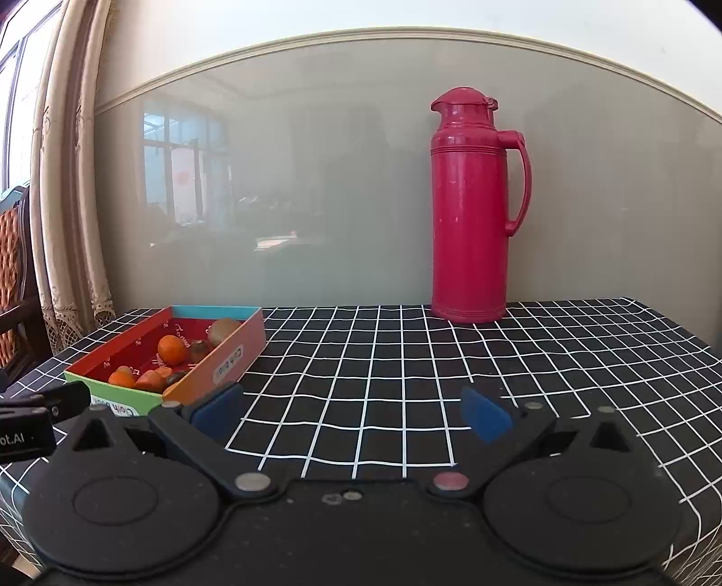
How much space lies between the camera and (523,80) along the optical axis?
0.496m

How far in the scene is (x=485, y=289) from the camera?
0.514 m

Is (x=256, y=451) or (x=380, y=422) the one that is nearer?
(x=256, y=451)

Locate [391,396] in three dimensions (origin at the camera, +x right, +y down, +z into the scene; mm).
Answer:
(40, 96, 348)

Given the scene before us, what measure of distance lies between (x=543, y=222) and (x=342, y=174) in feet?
1.349

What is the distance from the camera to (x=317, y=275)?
26.29 inches

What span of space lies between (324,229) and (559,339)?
46.3 centimetres

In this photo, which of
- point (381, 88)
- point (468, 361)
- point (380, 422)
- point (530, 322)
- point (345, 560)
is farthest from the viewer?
point (381, 88)

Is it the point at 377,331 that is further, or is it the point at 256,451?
the point at 377,331

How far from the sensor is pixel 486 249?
1.633 ft

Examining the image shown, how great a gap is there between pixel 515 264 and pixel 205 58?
2.642ft

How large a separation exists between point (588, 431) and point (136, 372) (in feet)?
1.604

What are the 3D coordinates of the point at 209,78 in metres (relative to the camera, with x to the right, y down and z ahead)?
(-0.317, -0.500, 0.560)

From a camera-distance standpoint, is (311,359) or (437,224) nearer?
(311,359)

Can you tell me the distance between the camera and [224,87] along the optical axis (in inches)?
22.28

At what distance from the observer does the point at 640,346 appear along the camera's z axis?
1.223 ft

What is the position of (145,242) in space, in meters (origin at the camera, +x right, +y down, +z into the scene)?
(-0.504, -0.154, 0.691)

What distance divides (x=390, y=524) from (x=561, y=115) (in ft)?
2.472

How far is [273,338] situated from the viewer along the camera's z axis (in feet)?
1.663

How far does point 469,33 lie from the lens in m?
0.476

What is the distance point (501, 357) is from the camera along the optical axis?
40.8 centimetres

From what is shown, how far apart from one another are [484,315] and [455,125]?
31.4 cm

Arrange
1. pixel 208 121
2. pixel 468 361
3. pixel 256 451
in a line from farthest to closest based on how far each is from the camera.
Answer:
pixel 208 121 > pixel 468 361 > pixel 256 451
